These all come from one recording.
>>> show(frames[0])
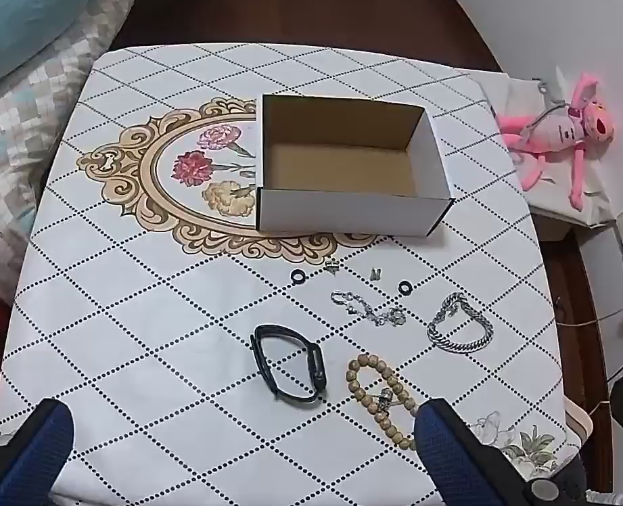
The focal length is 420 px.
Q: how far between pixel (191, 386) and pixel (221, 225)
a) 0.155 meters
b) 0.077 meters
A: a
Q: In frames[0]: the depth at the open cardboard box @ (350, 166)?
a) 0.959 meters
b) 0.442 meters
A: b
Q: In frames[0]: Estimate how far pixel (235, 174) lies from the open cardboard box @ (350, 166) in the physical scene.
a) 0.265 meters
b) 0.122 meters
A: b
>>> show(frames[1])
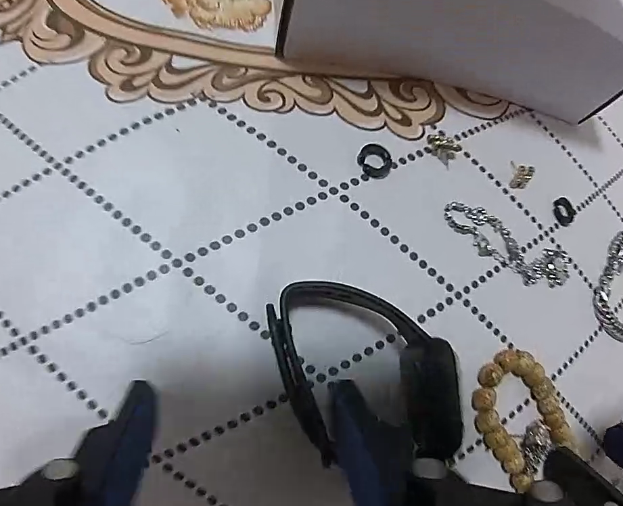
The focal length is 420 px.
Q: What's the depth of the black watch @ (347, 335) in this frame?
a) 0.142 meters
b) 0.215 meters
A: a
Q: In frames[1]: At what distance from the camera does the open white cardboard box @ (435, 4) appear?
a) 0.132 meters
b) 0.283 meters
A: a
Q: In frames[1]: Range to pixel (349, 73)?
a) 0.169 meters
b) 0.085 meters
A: a
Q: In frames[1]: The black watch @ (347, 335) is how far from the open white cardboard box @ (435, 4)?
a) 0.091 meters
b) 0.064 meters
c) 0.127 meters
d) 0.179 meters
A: c
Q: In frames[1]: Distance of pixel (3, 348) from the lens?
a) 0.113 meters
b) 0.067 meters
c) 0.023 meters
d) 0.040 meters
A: a
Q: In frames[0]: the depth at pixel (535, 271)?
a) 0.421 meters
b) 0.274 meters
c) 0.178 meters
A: a
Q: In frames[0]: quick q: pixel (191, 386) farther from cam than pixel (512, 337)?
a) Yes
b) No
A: b
